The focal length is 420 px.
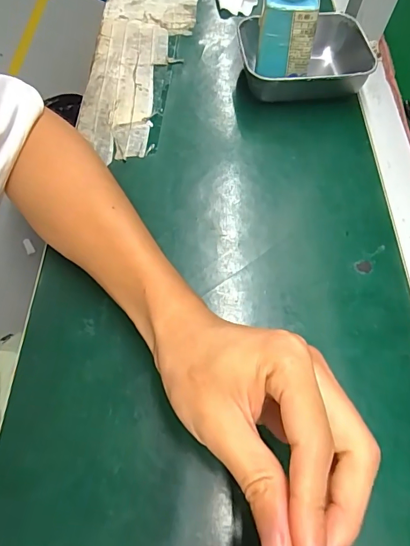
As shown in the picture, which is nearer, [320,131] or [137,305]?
[137,305]

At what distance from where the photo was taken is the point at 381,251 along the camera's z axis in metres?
0.356

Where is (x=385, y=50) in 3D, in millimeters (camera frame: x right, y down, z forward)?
(221, -272, 462)

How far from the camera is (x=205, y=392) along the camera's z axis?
0.729ft

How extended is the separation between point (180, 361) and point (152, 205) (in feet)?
0.566

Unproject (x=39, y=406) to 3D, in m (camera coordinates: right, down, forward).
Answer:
(-0.111, 0.085, 0.306)

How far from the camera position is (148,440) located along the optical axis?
303mm

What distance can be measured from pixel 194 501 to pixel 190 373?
10.5 centimetres

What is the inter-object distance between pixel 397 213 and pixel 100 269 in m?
0.265

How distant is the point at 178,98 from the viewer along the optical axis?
419mm

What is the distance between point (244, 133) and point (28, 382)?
0.288m

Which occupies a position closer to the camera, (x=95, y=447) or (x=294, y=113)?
(x=95, y=447)

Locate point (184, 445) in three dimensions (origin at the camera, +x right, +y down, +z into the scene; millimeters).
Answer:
(-13, 108, 303)

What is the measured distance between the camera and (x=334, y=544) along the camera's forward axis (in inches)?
7.56

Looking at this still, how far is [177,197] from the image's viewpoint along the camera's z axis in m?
0.372

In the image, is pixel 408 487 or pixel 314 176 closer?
pixel 408 487

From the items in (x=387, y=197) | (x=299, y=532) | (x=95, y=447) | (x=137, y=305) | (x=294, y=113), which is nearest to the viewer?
(x=299, y=532)

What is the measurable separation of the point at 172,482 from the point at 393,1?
49.7 centimetres

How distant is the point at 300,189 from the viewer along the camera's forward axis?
379mm

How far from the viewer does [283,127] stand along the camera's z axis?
415 mm

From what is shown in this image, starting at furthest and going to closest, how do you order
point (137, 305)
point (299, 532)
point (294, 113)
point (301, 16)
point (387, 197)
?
1. point (294, 113)
2. point (387, 197)
3. point (301, 16)
4. point (137, 305)
5. point (299, 532)

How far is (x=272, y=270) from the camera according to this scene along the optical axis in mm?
346

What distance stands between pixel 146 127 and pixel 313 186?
175mm
